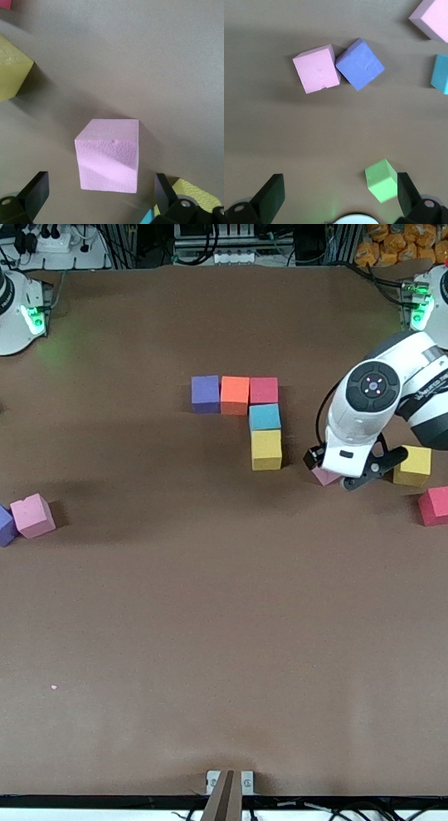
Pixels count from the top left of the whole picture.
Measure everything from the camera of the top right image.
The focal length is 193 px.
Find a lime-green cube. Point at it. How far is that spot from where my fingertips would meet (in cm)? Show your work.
Where the fingertips would meet: at (341, 175), depth ≈ 16.4 cm
Lime-green cube: at (381, 180), depth ≈ 42.7 cm
Ahead = object depth − fingertip depth = 42.7 − 16.4 = 26.3 cm
Right of the fingertips ≈ 7.2 cm
Down from the fingertips ≈ 10.8 cm
Distance = √(ahead² + right² + down²) = √(26.3² + 7.2² + 10.8²) = 29.3 cm
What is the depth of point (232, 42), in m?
0.344
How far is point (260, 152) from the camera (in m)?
0.447
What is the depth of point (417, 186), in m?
0.515
